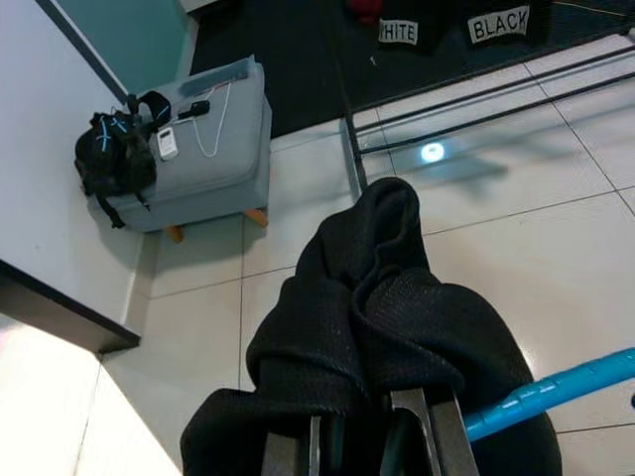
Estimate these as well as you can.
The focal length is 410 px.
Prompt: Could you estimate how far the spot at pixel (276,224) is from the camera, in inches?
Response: 52.4

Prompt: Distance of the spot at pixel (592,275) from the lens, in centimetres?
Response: 101.5

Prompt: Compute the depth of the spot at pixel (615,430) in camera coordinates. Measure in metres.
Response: 0.834

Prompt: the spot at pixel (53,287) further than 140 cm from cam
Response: No.

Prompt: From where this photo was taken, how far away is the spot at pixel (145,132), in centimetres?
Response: 112.5

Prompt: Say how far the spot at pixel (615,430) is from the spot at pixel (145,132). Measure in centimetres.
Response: 133.0

